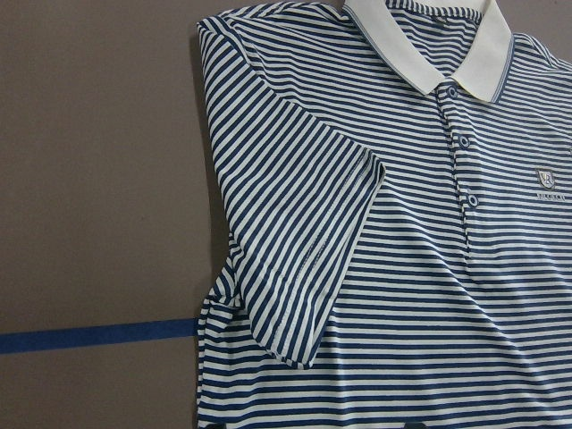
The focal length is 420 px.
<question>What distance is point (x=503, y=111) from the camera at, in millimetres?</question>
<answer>387 millimetres</answer>
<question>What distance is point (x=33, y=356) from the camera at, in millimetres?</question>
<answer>212 millimetres</answer>
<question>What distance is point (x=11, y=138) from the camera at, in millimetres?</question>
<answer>241 millimetres</answer>
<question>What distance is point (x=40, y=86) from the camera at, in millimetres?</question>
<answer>256 millimetres</answer>
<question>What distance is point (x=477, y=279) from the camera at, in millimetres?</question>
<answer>310 millimetres</answer>
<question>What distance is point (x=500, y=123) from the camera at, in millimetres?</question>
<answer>379 millimetres</answer>
